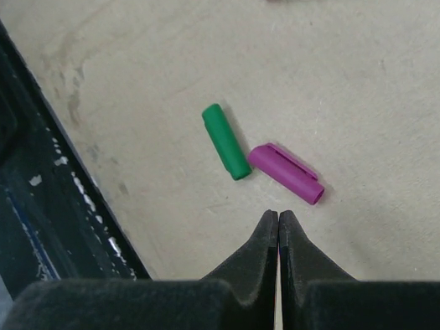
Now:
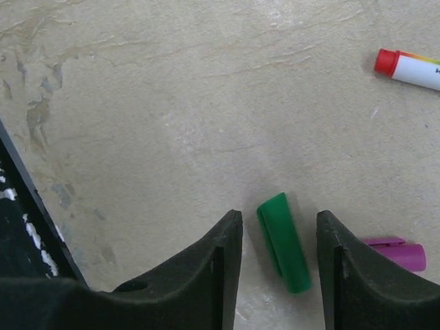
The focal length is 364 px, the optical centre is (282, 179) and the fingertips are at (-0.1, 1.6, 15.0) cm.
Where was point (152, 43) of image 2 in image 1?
[129, 32]
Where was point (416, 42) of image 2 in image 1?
out of view
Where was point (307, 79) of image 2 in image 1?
[223, 20]
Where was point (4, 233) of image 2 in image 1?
[63, 188]
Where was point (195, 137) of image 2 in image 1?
[162, 86]
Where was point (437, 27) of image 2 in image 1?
out of view
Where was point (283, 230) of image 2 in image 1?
[223, 135]
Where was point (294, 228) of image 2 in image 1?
[231, 131]
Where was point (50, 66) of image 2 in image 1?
[76, 69]
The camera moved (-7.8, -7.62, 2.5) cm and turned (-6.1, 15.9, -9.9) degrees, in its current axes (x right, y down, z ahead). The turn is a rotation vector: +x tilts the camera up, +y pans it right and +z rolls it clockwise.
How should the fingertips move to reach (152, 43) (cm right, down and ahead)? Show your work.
In image 1: (129, 32)
Lens distortion: small
Without the rotation = (129, 32) rotated by (6.1, -15.9, 9.9) degrees = (17, -87)
Shift in x = 17 - 152 = -135 px
Pixels from centre = 17 - 282 = -265 px
Depth = (focal length * move right - pixels from centre * move ahead) / shift = (364 * (-7.8) - (-265) * 2.5) / (-135) = (-2839.2 - (-662.5)) / (-135) = -2176.7 / (-135) = 16.1 cm
Right of the camera = (x - centre x) * depth / focal length = (152 - 282) * 16.1 / 364 = -5.8 cm
Down from the camera = (y - centre y) * depth / focal length = (43 - 179) * 16.1 / 364 = -6.0 cm
Offset = (right, down, depth) - fingertips = (-5.8, -6.0, 16.1) - (-0.1, 1.6, 15.0) = (-5.7, -7.6, 1.1) cm
Between the fingers? no
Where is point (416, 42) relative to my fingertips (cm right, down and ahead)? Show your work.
In image 1: out of view, so can't triangulate
Depth by eye ~ 14.4 cm
Right of the camera = (x - centre x) * depth / focal length = (416 - 282) * 14.4 / 364 = 5.3 cm
Down from the camera = (y - centre y) * depth / focal length = (42 - 179) * 14.4 / 364 = -5.4 cm
Offset = (right, down, depth) - fingertips = (5.3, -5.4, 14.4) - (-0.1, 1.6, 15.0) = (5.4, -7.0, -0.6) cm
Between the fingers? no
